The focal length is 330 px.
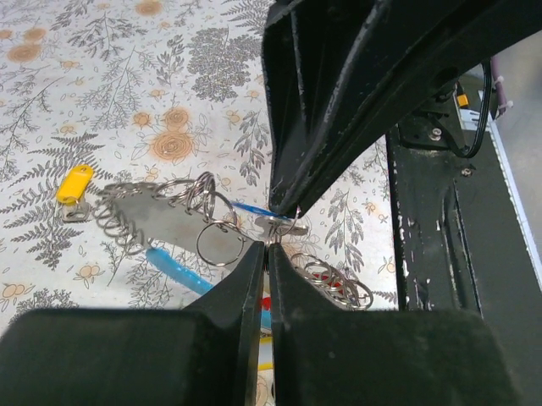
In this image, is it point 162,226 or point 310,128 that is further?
point 162,226

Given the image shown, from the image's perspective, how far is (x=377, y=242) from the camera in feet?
0.999

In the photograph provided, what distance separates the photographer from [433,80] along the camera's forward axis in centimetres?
10.4

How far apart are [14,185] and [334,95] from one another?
35.0cm

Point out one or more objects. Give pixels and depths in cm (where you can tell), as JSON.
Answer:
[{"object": "grey strap", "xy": [139, 211]}, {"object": "loose yellow key", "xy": [74, 183], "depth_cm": 31.8}]

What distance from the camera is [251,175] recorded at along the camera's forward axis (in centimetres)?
33.8

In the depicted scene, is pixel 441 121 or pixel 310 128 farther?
pixel 441 121

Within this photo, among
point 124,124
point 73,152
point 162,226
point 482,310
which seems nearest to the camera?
point 162,226

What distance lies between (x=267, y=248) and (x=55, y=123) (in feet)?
1.144

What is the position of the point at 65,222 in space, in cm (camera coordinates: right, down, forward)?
(-19.2, 1.4, 30.2)

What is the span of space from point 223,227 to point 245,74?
31.9 cm

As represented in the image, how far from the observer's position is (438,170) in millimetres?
348

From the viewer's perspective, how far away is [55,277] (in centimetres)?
27.5

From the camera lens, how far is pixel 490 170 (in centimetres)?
34.8

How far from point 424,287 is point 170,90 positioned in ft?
1.155

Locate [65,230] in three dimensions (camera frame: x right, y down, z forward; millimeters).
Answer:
(-190, 21, 299)

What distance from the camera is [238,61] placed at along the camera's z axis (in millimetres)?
433

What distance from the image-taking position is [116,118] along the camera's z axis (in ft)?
1.218
